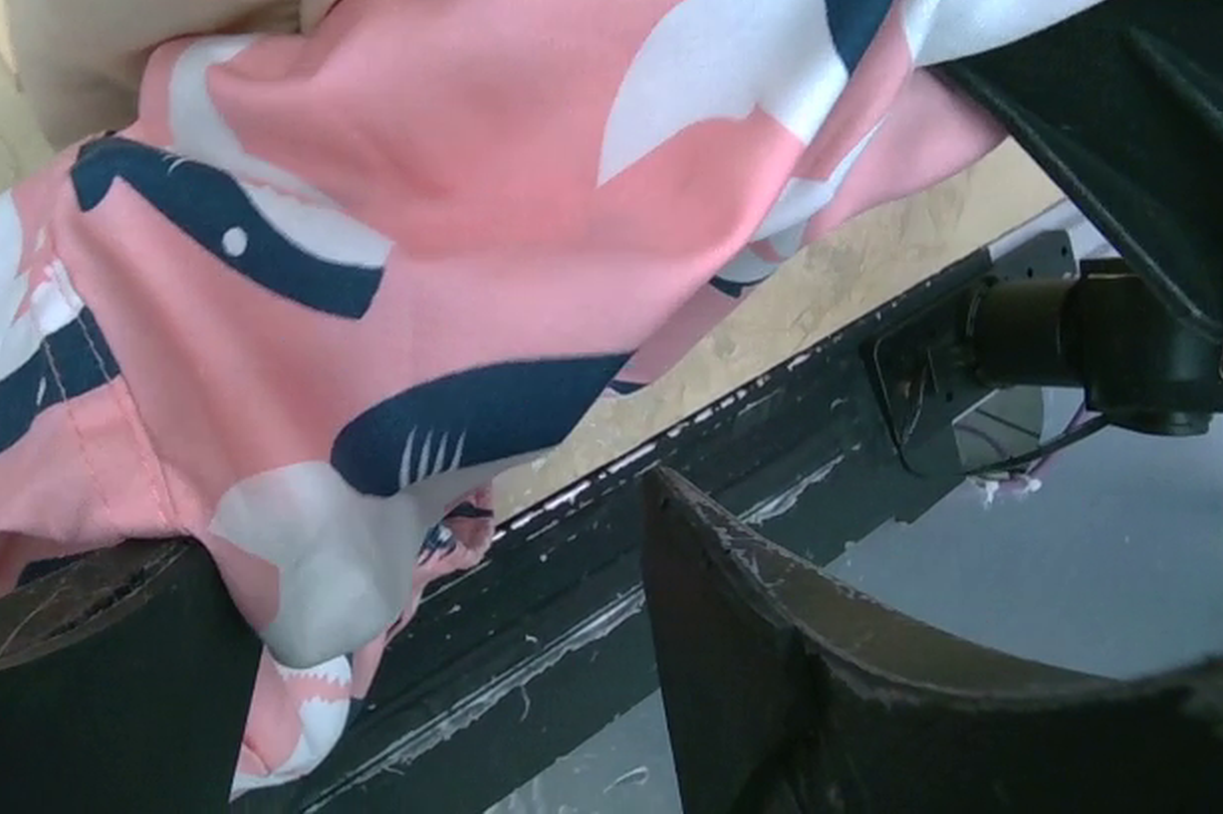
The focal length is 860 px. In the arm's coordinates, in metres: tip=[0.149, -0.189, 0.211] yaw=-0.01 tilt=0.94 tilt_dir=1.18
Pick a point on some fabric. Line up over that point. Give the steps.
Fabric: at (214, 237)
Where the gripper would land: (238, 416)
Gap right in the image ≈ -0.043 m
Gap up in the image ≈ 0.039 m
Image right, in the arm's axes = (cos(yaw), sin(yaw)) = (cos(-0.01), sin(-0.01)) = (1.000, -0.010)
Image up, in the arm's axes = (-sin(yaw), cos(yaw)) = (0.010, 1.000)
Move = gap right × image right + gap up × image up = -0.043 × (1.000, -0.010) + 0.039 × (0.010, 1.000) = (-0.043, 0.039) m
Target = tip + move = (0.149, -0.189) + (-0.043, 0.039) = (0.106, -0.150) m
Distance to move = √((-0.043)² + 0.039²) = 0.058 m
Already lined up (within 0.02 m)? 0.058 ≥ 0.02, so no
